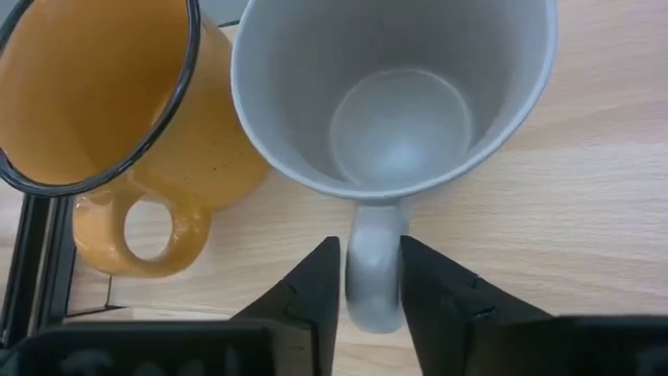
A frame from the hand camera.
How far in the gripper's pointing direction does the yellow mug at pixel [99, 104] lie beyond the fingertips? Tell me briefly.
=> 9.2 cm ahead.
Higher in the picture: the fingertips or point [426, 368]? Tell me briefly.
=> The fingertips are higher in the picture.
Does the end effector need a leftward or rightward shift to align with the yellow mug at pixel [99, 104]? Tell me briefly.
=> Confirmed: left.
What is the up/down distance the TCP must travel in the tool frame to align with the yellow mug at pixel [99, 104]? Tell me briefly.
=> Shift 3.4 cm up to line up.
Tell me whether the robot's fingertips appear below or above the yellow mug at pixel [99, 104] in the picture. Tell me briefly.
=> The robot's fingertips appear below the yellow mug at pixel [99, 104] in the picture.
